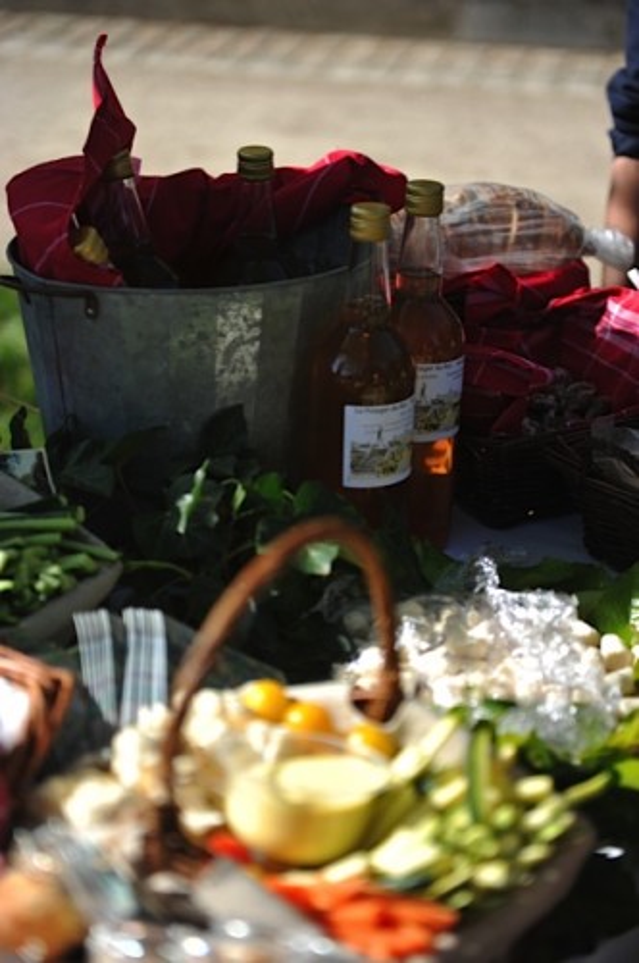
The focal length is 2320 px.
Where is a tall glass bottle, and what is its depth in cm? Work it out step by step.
Location: (428, 359)
Opposite edges: (420, 182), (435, 544)
Span in the image = √((435 - 420)² + (544 - 182)²) = 362 px
Actual span ≈ 30.2 cm
Depth = focal length × actual span / span in the image = 2320 × 30.2 / 362 = 193.5 cm
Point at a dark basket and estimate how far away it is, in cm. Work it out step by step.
Location: (512, 478)
Opposite edges: (457, 476), (566, 482)
Span in the image = √((566 - 457)² + (482 - 476)²) = 109 px
Actual span ≈ 9.6 cm
Depth = focal length × actual span / span in the image = 2320 × 9.6 / 109 = 204.3 cm
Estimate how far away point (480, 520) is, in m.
2.06
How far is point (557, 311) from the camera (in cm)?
218.3
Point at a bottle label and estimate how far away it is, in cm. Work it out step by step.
Location: (378, 443)
Opposite edges: (362, 486), (397, 401)
Span in the image = √((397 - 362)² + (486 - 401)²) = 92 px
Actual span ≈ 7.3 cm
Depth = focal length × actual span / span in the image = 2320 × 7.3 / 92 = 184.1 cm
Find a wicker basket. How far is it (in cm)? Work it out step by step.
Location: (220, 632)
Opposite edges: (143, 867), (358, 532)
Span in the image = √((358 - 143)² + (867 - 532)²) = 398 px
Actual span ≈ 24.3 cm
Depth = focal length × actual span / span in the image = 2320 × 24.3 / 398 = 141.6 cm
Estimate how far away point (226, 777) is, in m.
1.47
